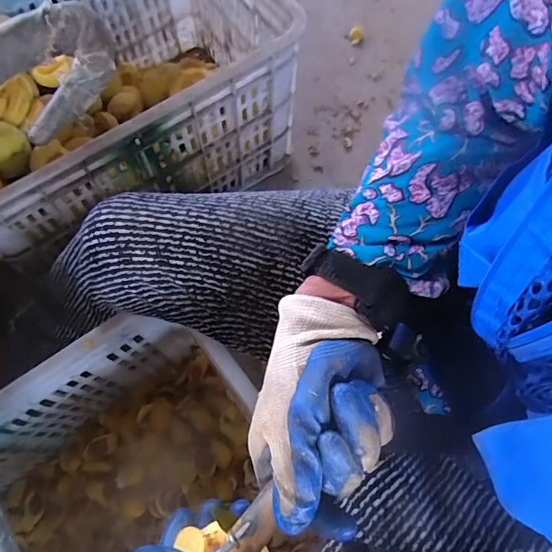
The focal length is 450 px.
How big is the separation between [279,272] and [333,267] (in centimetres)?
9.5

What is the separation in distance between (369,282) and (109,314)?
0.29 m

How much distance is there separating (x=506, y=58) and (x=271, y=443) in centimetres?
24.2

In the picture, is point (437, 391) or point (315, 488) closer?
point (315, 488)

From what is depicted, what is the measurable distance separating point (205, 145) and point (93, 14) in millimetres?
355

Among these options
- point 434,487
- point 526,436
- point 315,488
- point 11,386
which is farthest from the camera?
point 11,386

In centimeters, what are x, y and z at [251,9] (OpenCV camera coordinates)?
(-4.0, -39.4, 71.8)

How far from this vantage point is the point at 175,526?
28.1 cm

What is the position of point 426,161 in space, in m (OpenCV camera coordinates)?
(0.090, -0.067, 0.286)

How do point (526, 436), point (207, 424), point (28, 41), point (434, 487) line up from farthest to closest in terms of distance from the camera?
point (28, 41), point (207, 424), point (434, 487), point (526, 436)

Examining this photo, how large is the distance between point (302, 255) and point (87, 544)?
0.53m

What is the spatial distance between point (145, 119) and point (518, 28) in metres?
0.42

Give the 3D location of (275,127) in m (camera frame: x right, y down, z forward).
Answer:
(-0.004, -0.231, 0.744)

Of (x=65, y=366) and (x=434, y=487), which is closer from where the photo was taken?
(x=434, y=487)

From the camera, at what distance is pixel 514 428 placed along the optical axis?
20.1 centimetres

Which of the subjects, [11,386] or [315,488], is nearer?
[315,488]

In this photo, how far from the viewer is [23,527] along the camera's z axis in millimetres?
597

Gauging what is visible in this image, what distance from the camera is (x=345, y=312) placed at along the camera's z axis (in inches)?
11.18

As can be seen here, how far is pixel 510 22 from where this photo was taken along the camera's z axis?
244 mm

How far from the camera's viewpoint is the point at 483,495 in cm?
34.5

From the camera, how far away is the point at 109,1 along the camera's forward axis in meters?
0.81

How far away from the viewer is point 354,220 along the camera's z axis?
0.30 meters

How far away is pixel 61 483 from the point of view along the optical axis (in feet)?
2.00
